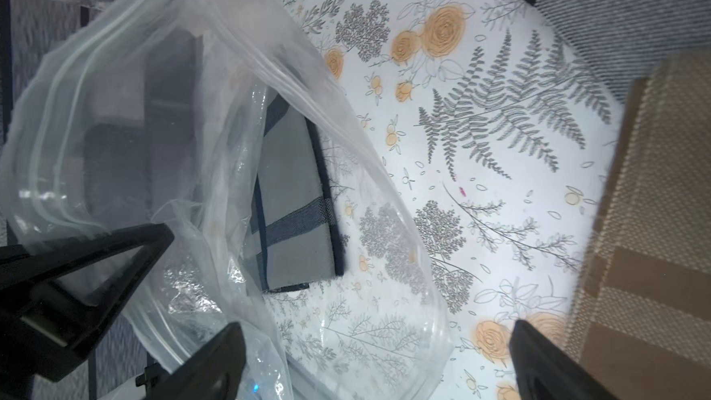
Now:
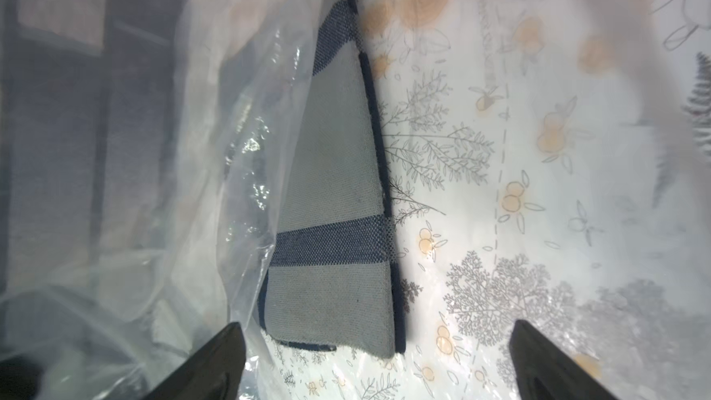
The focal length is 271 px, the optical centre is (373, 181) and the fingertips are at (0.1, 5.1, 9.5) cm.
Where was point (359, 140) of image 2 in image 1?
[306, 155]
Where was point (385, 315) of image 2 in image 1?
[328, 254]
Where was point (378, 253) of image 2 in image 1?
[321, 218]
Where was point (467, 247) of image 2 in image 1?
[366, 205]
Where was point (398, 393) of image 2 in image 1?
[346, 305]
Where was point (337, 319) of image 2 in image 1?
[305, 266]
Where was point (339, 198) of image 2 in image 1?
[300, 193]
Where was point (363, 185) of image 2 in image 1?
[311, 182]
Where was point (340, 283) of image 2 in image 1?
[305, 244]
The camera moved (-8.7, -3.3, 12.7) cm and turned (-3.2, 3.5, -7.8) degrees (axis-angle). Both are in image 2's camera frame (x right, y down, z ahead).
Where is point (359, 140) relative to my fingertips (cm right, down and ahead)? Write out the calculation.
Match in image 1: (306, 155)
Lens distortion: small
With the camera's turn undone = (306, 155) rotated by (3.2, -3.5, 7.8) degrees = (293, 129)
Shift in x = 293 − 359 = -66 px
Pixels from centre = 293 − 373 = -80 px
Depth = (focal length × move right − pixels from centre × move ahead) / shift = (271 × (-8.7) − (-80) × 12.7) / (-66) = (-2357.7 − (-1016)) / (-66) = -1341.7 / (-66) = 20.3 cm
Right of the camera ≈ -1.1 cm
Down from the camera ≈ -2.9 cm
From the fingertips = (right, down, depth) − fingertips = (-1.1, -2.9, 20.3) − (0.1, 5.1, 9.5) = (-1.2, -8.0, 10.8) cm
Would the fingertips close on that exact spot? no
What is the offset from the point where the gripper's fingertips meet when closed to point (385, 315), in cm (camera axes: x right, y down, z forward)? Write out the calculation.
Match in image 1: (328, 254)
Lens distortion: small
With the camera's turn undone = (328, 254) rotated by (3.2, -3.5, 7.8) degrees = (303, 231)
Shift in y = 231 − 315 = -84 px
Pixels from centre = 231 − 181 = 50 px
Depth = (focal length × move down − pixels from centre × move ahead) / shift = (271 × (-3.3) − 50 × 12.7) / (-84) = (-894.3 − 635) / (-84) = -1529.3 / (-84) = 18.2 cm
Right of the camera ≈ 0.8 cm
Down from the camera ≈ 8.4 cm
From the fingertips = (right, down, depth) − fingertips = (0.8, 8.4, 18.2) − (0.1, 5.1, 9.5) = (0.7, 3.3, 8.7) cm
Would the fingertips close on that exact spot? no
